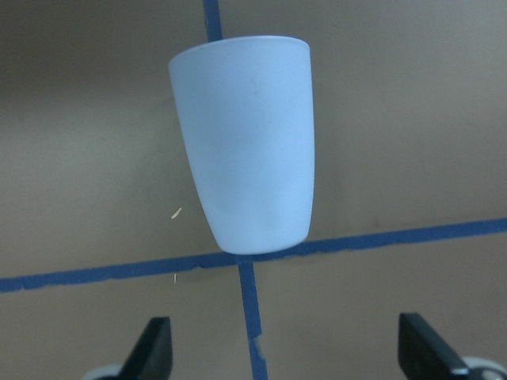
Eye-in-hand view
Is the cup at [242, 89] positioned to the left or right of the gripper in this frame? left
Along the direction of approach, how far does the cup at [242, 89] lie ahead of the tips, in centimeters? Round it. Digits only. 2
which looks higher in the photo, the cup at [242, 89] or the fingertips the cup at [242, 89]
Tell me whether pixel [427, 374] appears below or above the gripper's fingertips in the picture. below
